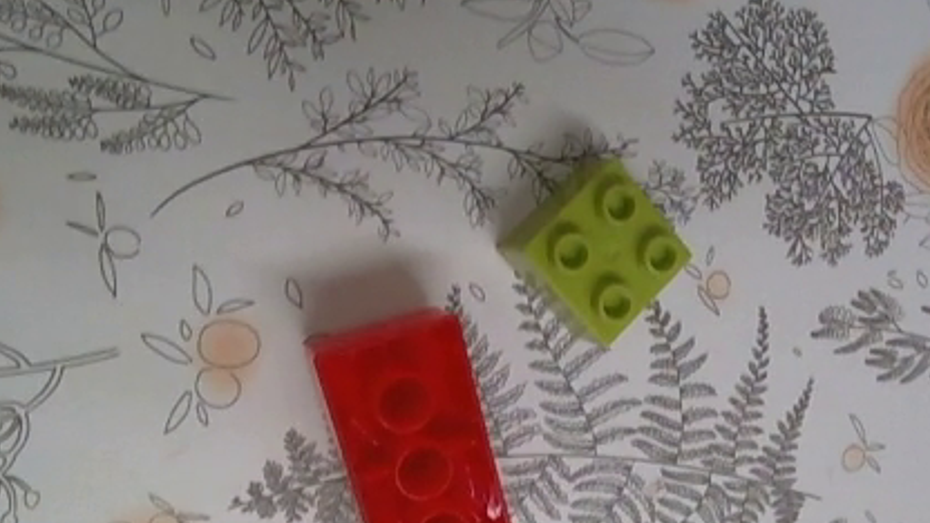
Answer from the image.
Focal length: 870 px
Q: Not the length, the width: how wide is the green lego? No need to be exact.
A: 34 millimetres
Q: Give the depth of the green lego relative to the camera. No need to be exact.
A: 202 millimetres
